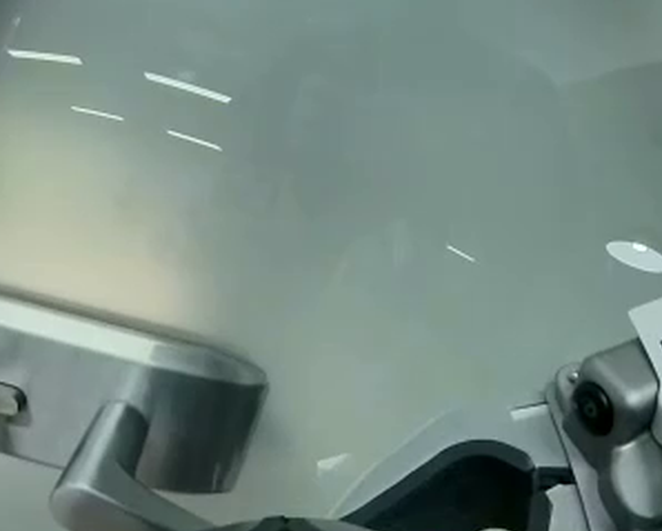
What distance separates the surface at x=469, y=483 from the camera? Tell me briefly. The range from the camera to the surface at x=469, y=483 is 4.3 in.
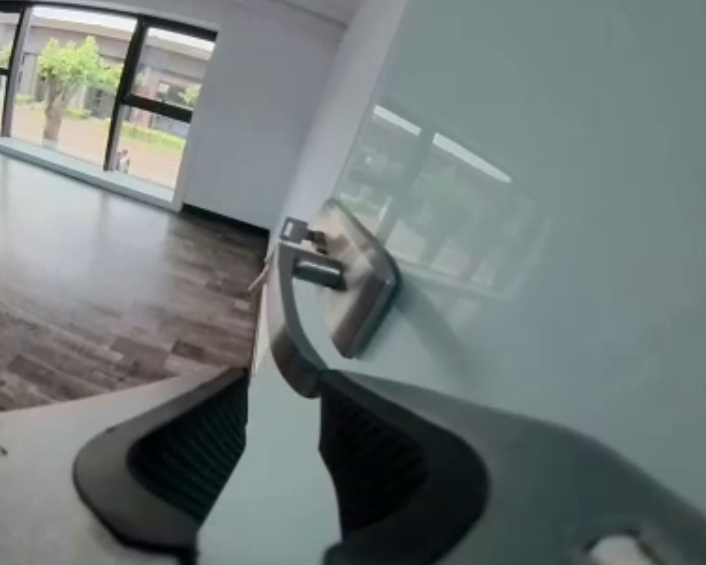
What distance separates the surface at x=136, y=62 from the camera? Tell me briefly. The range from the camera to the surface at x=136, y=62 is 62.1 in.
